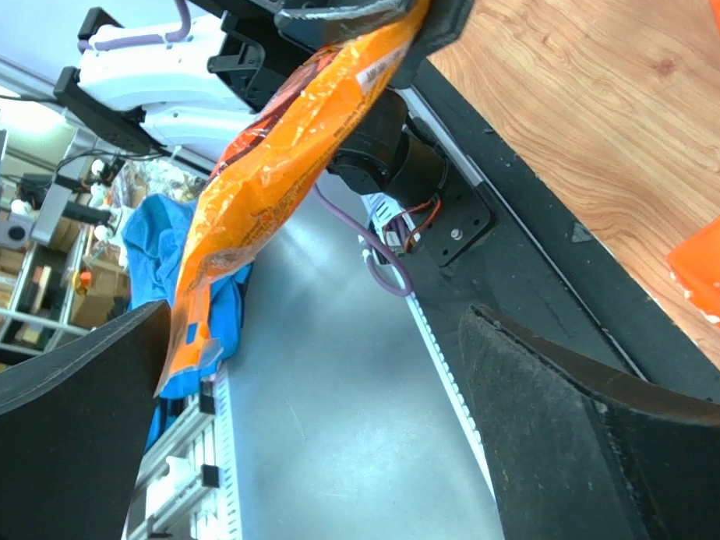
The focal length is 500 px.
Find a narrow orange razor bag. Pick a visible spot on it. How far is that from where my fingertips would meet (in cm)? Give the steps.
Where the fingertips would meet: at (312, 315), depth ≈ 14.9 cm
Narrow orange razor bag: at (277, 157), depth ≈ 14.3 cm
Ahead = object depth - fingertip depth = 14.3 - 14.9 = -0.6 cm
Right of the fingertips ≈ -1.0 cm
Down from the fingertips ≈ -4.6 cm
Total distance = √(ahead² + right² + down²) = √((-0.6)² + (-1.0)² + (-4.6)²) = 4.7 cm
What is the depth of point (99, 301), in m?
4.112
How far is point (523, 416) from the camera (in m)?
0.104
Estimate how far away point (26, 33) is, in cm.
63.7
